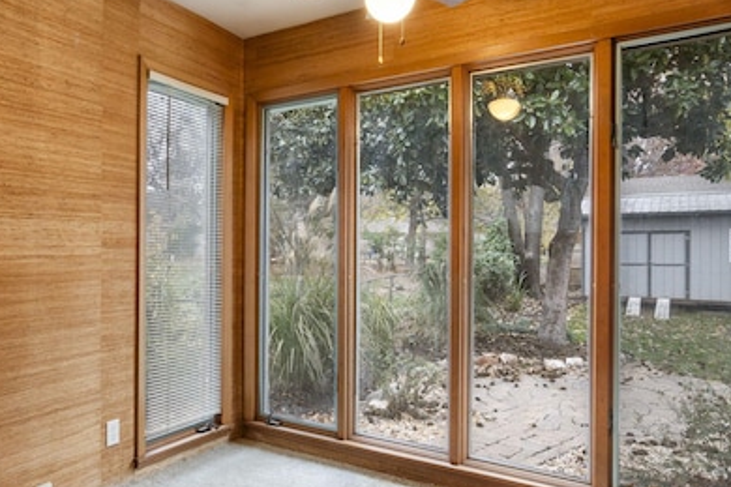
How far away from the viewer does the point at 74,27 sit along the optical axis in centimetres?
275

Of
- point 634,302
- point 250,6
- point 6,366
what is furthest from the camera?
point 250,6

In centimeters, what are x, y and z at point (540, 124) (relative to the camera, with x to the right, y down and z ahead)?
(88, -61, 310)

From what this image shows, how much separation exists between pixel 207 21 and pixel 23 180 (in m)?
1.66

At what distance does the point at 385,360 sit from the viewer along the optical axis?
11.5ft

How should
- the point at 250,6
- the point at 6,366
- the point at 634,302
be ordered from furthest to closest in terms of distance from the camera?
the point at 250,6 → the point at 634,302 → the point at 6,366

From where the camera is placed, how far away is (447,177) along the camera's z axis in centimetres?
332

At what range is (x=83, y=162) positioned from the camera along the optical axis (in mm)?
2779

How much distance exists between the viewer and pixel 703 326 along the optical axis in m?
2.77

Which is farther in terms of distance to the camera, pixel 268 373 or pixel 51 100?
pixel 268 373

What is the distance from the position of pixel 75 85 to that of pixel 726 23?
2.99 metres

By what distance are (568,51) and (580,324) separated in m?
1.35

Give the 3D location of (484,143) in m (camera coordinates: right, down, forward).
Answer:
(0.63, -0.54, 3.23)

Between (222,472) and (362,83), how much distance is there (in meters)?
2.42

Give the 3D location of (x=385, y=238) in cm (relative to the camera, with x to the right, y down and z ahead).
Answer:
(10, -3, 353)

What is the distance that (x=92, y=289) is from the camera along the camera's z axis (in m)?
2.82

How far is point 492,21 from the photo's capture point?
10.3 feet

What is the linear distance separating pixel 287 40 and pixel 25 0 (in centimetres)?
163

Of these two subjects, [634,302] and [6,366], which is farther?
[634,302]

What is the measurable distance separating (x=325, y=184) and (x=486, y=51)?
4.02ft

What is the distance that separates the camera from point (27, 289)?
2.50 metres

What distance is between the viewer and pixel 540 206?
3090 millimetres

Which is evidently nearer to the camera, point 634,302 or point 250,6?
point 634,302
